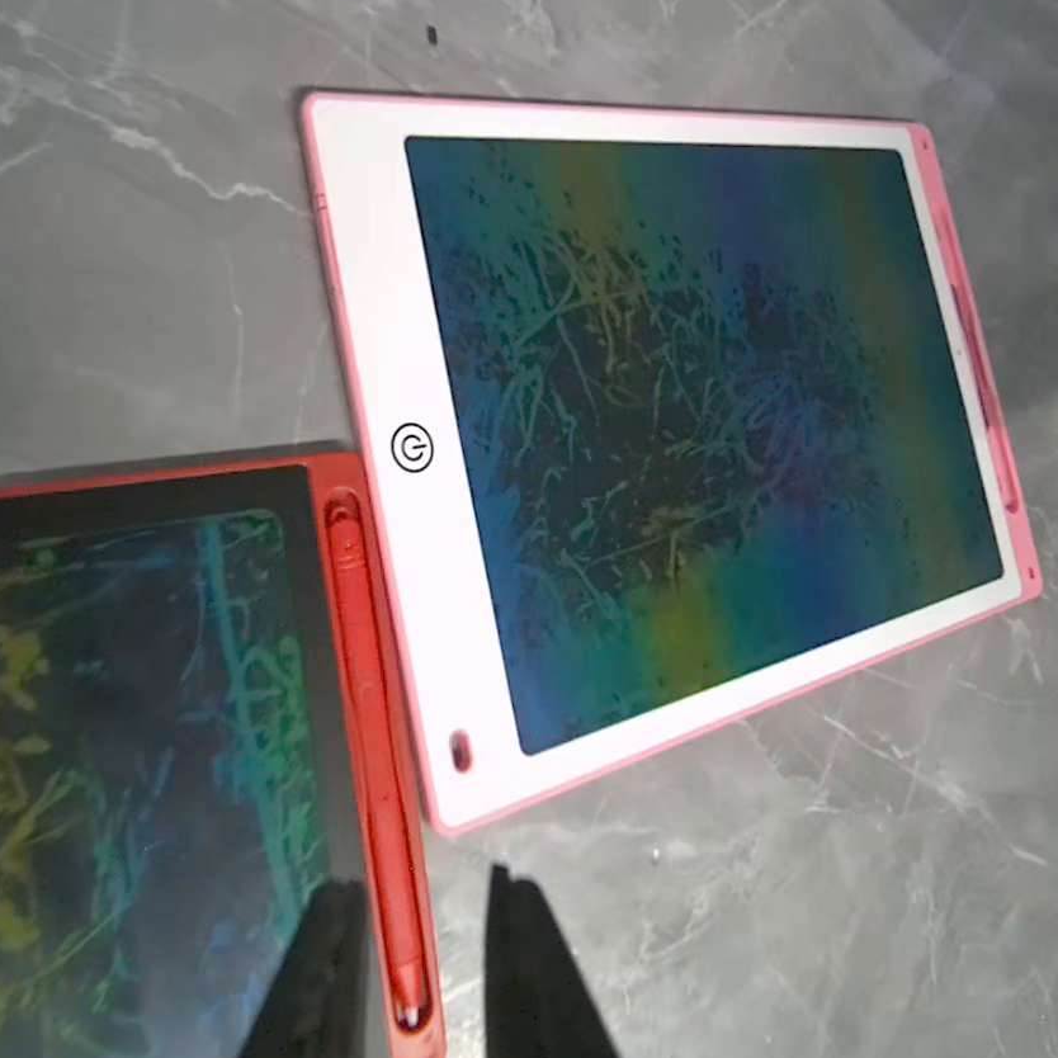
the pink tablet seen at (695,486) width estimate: 18.7 cm.
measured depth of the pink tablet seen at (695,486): 27.2 cm.
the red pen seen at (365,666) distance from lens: 21.4 cm.
